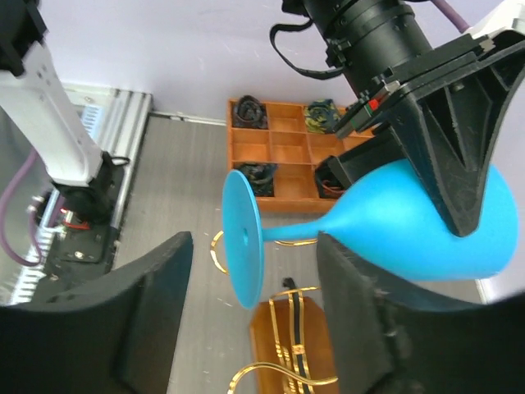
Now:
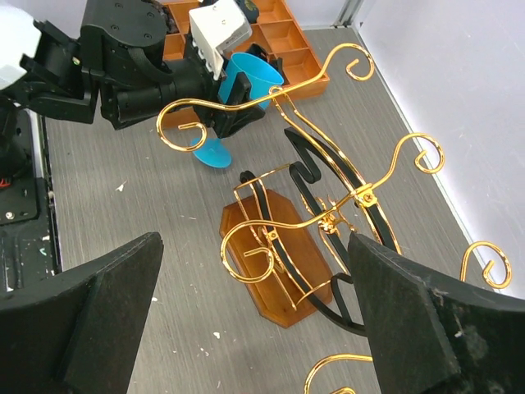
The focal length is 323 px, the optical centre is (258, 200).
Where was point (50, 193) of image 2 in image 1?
[116, 242]
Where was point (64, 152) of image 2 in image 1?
[139, 209]
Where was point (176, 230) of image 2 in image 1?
[209, 311]
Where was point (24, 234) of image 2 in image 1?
[84, 274]
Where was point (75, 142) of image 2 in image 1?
[152, 203]
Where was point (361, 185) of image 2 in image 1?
hidden
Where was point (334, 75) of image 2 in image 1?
hidden
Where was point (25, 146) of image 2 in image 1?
[112, 197]
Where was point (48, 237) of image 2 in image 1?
hidden
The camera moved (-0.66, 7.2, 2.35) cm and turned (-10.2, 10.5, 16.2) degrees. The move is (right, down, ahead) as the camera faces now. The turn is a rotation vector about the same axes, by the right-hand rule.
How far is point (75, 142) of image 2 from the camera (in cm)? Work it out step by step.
In image 1: (152, 203)
Lens distortion: small
With the camera's turn undone = (152, 203) rotated by (10.2, -10.5, -16.2) degrees = (78, 185)
Shift in y = 185 - 142 = 43 px
Pixels from centre = 185 - 200 = -15 px
Depth = (focal length * move down - pixels from centre * move ahead) / shift = (323 * 7.2 - (-15) * 2.35) / 43 = (2325.6 - (-35.25)) / 43 = 2360.85 / 43 = 54.9 cm
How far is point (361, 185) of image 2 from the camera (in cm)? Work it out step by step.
In image 1: hidden, so can't triangulate
Depth ≈ 27.5 cm
